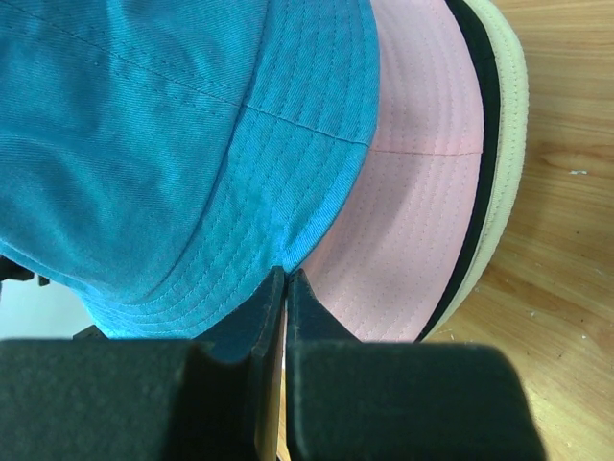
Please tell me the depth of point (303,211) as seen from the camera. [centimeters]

15.7 cm

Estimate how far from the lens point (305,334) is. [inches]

3.2 in

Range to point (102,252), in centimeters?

16.9 cm

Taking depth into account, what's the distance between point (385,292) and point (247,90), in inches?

4.4 in

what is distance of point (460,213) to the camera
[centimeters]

17.4 cm

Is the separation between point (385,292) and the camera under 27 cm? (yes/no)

Yes

